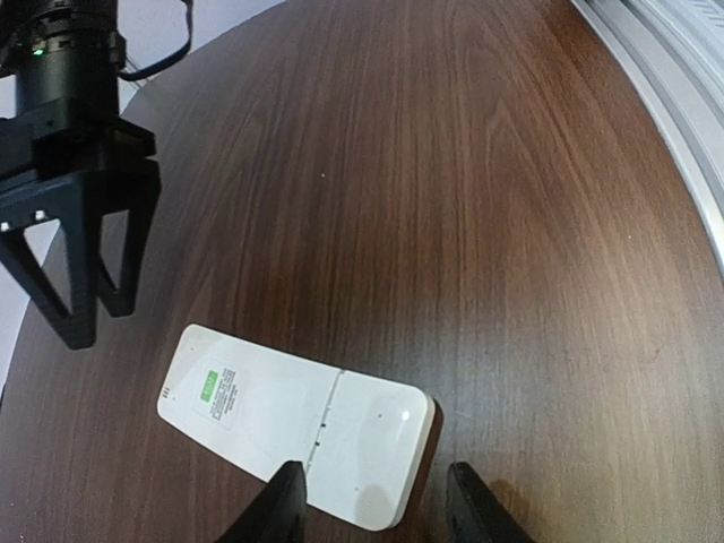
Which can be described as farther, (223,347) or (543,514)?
(223,347)

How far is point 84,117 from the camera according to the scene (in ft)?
0.346

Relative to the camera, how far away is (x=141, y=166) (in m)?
0.164

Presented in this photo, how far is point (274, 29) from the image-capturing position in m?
0.401

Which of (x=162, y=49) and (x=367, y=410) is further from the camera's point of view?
(x=162, y=49)

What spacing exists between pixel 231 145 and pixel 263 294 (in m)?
0.164

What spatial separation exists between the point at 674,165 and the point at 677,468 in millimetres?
135

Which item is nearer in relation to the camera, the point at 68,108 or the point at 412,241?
the point at 68,108

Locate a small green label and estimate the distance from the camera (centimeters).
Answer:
(208,386), 17.2 centimeters

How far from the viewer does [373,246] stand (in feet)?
0.607

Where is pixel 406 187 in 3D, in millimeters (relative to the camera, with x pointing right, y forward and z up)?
(18, 194, 50)

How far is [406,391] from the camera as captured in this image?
136mm

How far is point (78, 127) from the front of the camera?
103mm

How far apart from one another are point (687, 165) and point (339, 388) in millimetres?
192

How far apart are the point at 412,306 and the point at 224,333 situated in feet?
0.354

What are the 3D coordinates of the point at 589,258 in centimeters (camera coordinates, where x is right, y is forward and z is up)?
(9.0, 13.9, 1.0)

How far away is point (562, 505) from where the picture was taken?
0.105 metres

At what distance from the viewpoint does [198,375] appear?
0.583 ft
